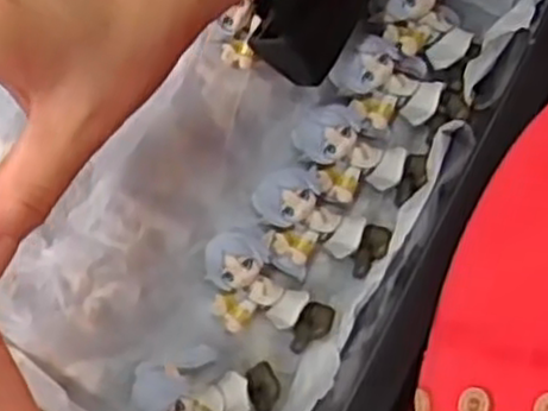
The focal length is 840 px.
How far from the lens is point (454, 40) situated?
400mm

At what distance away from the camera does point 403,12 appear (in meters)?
0.40

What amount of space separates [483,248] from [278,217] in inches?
4.27

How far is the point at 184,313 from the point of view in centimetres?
38.3

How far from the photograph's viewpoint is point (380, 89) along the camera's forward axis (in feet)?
1.29

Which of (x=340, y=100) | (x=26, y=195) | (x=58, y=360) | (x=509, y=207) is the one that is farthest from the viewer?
(x=340, y=100)

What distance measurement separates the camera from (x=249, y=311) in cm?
36.8

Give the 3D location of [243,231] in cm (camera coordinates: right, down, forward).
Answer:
(-1.4, 1.2, 38.1)

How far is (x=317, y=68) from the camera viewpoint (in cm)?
35.1

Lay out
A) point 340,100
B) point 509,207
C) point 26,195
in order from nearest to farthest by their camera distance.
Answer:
point 26,195
point 509,207
point 340,100

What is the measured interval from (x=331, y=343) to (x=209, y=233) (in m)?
0.07

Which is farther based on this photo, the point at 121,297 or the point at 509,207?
the point at 121,297

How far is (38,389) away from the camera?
347mm

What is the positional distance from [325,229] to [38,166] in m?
0.16

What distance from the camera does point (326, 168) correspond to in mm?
390

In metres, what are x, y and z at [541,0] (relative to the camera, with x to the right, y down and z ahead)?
(0.115, -0.088, 0.374)

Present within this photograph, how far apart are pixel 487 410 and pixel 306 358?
0.12m

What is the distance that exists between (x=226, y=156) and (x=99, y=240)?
0.07m

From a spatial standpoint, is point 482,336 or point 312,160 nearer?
point 482,336

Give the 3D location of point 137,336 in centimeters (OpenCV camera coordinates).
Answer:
(-6.2, 6.0, 38.1)

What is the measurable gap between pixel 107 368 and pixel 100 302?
1.19 inches

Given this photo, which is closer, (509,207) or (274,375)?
(509,207)

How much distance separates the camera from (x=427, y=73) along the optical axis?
41.0 cm
